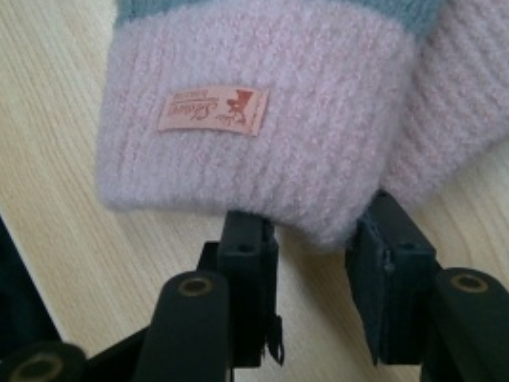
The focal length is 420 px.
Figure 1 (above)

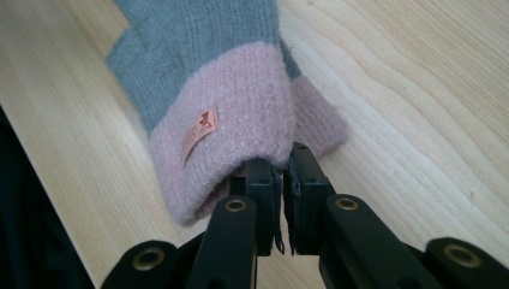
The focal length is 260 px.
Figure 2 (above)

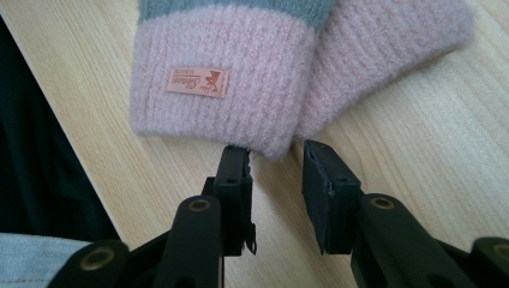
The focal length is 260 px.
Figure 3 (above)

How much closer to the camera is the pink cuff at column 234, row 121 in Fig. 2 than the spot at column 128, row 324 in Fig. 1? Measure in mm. 26 millimetres
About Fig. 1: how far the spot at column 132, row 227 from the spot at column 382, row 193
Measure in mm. ~77 millimetres
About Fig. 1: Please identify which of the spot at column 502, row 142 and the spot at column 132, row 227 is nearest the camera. the spot at column 502, row 142
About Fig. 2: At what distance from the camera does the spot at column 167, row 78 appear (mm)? ~170 millimetres
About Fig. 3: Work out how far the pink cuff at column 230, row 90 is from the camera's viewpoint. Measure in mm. ~101 millimetres
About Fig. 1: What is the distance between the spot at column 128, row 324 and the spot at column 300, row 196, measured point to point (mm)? ~74 millimetres
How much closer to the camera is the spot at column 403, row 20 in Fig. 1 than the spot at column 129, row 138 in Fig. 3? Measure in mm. 47 millimetres
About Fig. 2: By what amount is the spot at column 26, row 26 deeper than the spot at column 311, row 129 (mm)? ~49 millimetres
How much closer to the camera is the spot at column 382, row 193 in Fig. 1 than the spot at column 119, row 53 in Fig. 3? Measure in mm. 37 millimetres
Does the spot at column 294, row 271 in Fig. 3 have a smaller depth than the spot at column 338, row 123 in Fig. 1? no
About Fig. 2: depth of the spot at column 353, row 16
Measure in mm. ~187 millimetres
